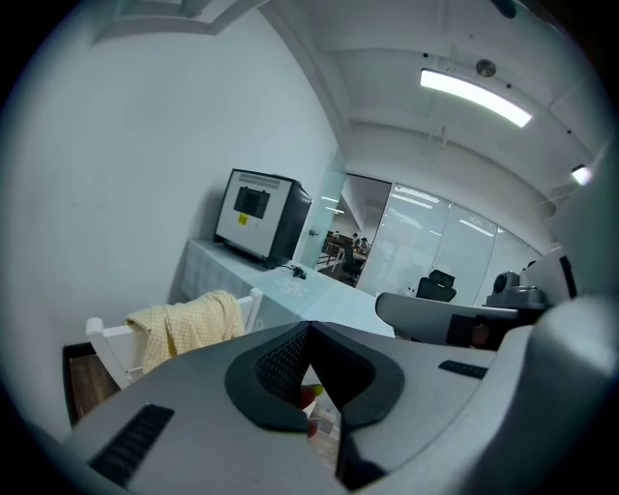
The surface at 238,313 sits 0.28 meters from the camera.
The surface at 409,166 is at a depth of 2.05 meters.
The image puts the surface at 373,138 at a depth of 2.28 meters.
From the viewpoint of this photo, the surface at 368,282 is 2.45 meters away.
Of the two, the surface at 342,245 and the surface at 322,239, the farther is the surface at 342,245.
